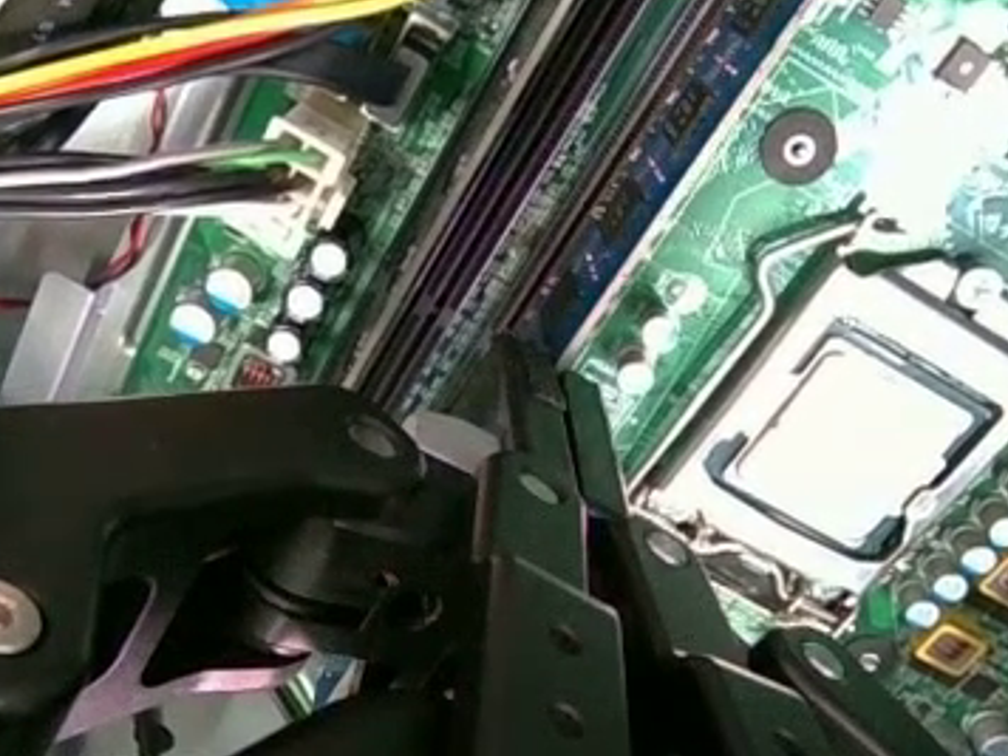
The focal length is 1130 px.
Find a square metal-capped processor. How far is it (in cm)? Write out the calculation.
Pixel: (848, 423)
Edge pixels: (746, 547), (951, 305)
Size in the image = √((951 − 746)² + (547 − 305)²) = 317 px
Physical size ≈ 5.5 cm
Depth = focal length × physical size / size in the image = 1130 × 5.5 / 317 = 19.6 cm
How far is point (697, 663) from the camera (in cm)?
10.6
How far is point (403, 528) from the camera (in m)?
0.12
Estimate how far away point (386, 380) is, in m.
0.20
